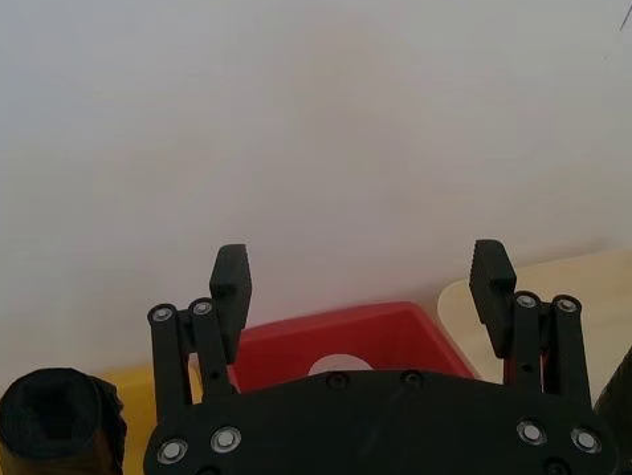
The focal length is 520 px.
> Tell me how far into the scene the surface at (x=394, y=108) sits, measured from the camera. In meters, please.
0.366
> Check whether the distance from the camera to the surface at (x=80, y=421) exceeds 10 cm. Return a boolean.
true
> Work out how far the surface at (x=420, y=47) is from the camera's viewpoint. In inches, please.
13.8
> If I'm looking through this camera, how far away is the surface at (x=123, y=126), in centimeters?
28.3
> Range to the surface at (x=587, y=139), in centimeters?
50.3
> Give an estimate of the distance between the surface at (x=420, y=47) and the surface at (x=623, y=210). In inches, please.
15.8
